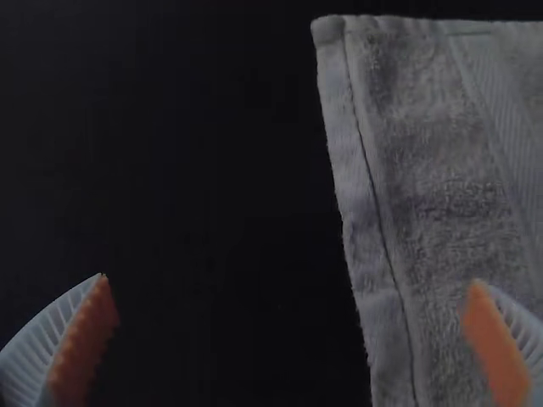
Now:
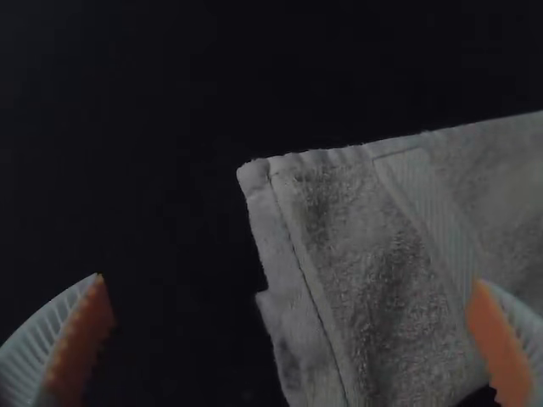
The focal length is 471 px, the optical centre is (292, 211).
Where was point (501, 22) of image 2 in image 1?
out of view
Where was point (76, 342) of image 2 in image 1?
on the gripper
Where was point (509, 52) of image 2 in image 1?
out of view
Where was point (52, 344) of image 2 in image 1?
on the gripper
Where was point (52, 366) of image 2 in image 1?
on the gripper
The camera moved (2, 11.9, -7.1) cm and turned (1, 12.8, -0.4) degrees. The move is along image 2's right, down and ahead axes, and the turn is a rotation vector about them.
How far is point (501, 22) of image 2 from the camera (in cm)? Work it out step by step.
Same point in image 1: out of view, so can't triangulate
Depth ≈ 26.8 cm
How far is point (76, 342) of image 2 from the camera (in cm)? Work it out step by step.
Same point in image 1: it moves with the camera, so can't triangulate
Depth ≈ 9.1 cm
